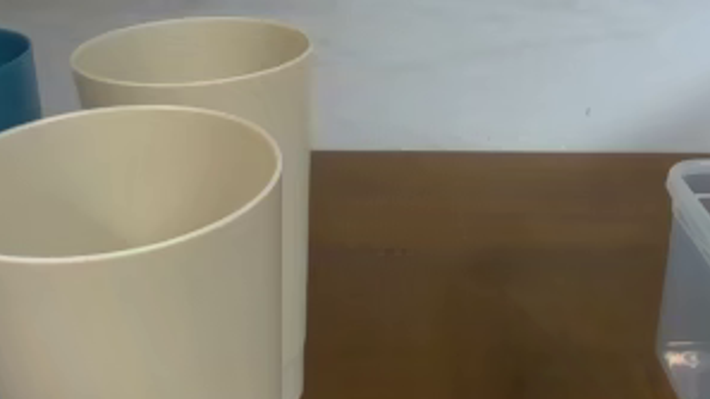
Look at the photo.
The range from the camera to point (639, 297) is 442 millimetres.
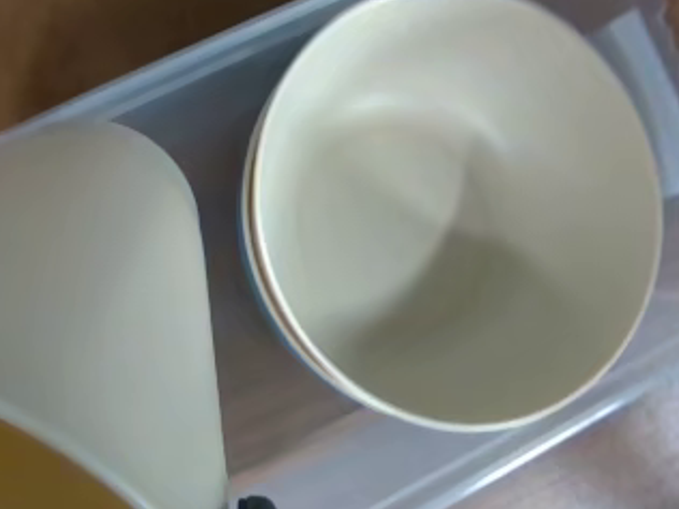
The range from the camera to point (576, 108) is 306 millimetres.
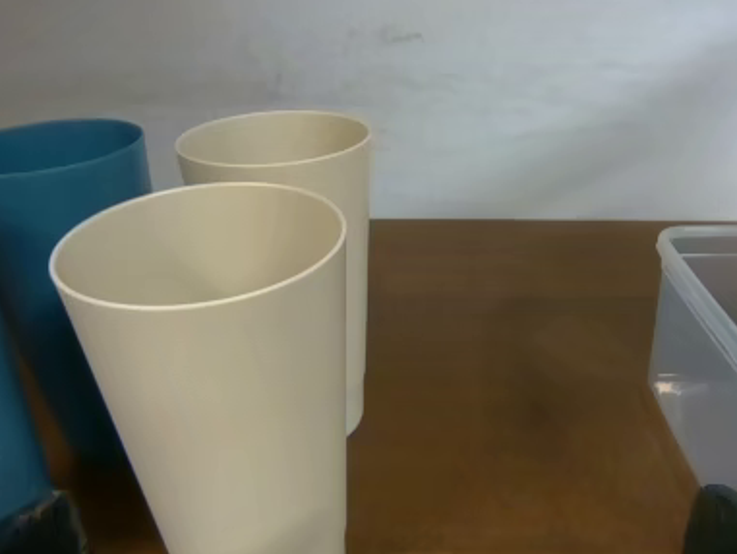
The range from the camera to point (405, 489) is 321 millimetres.
